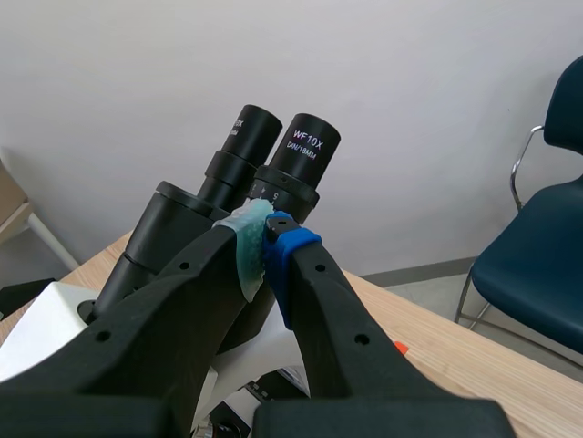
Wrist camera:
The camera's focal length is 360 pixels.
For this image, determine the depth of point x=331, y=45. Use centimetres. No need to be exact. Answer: approximately 87cm
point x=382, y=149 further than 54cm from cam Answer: yes
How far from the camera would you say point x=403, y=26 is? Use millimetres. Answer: approximately 843mm
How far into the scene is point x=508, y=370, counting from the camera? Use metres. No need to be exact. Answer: approximately 0.40m
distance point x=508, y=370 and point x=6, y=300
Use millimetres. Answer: approximately 1626mm
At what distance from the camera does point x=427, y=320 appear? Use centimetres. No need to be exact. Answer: approximately 48cm
